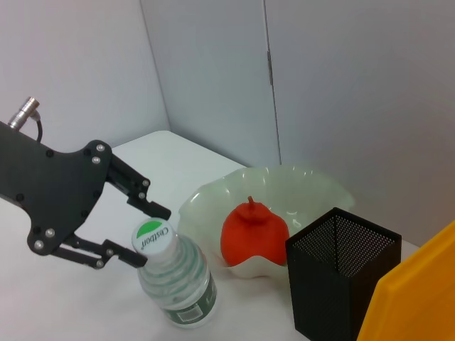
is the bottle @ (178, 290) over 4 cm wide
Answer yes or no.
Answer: yes
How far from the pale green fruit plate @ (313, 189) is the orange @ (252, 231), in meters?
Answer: Roughly 0.126 m.
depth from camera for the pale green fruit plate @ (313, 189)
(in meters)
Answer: Depth: 0.583 m.
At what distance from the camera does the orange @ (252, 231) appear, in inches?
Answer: Its depth is about 19.9 in.
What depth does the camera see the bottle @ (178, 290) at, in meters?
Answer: About 0.421 m.
